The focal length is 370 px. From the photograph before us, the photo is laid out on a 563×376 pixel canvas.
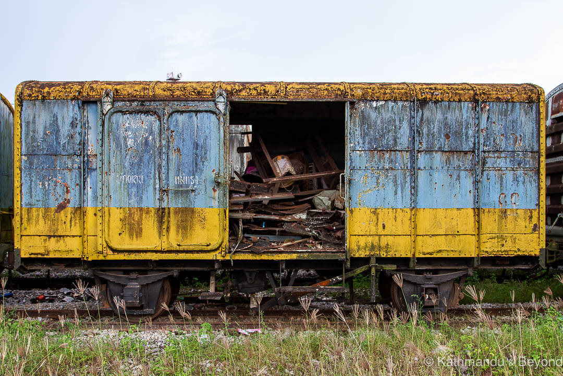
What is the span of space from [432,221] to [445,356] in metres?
2.11

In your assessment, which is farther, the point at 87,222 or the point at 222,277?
the point at 222,277

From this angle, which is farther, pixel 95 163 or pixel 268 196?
pixel 268 196

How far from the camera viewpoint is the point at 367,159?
531 cm

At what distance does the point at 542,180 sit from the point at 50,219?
23.2 ft

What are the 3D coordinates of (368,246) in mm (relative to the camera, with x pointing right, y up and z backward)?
(1253, -841, -5238)

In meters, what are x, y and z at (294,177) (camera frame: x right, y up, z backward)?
(0.23, 0.19, -6.51)

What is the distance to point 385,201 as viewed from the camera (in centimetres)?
528

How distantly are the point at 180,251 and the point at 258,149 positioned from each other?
2.83 meters

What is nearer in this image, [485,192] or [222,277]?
[485,192]

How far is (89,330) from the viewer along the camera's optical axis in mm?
4906

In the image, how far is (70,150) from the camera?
5.20 meters

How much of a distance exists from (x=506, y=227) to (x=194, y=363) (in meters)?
4.57

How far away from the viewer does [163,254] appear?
518 cm

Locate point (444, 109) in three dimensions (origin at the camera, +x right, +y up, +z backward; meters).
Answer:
(2.41, 1.16, -5.38)

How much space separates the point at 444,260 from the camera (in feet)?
17.7

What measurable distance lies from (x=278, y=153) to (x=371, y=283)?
11.0 ft

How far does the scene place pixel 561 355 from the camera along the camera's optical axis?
3.68m

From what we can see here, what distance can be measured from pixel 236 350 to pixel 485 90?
4953mm

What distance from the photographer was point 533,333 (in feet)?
13.6

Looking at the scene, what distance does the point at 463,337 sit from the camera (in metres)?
4.12
